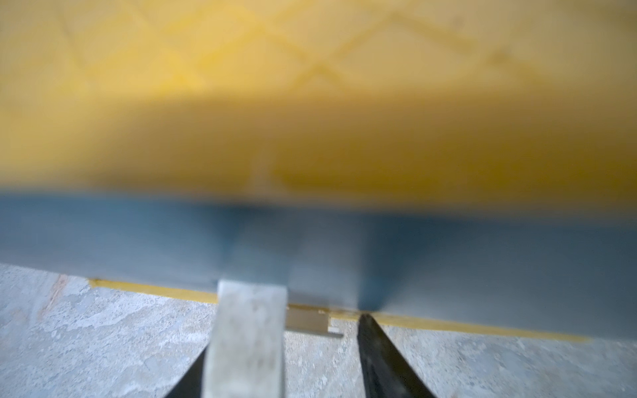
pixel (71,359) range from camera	22.2 cm
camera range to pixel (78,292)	25.2 cm
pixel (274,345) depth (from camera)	5.5 cm
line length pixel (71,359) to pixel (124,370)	6.3 cm
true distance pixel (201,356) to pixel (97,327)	25.9 cm
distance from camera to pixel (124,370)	21.2 cm
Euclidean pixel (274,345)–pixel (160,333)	23.4 cm
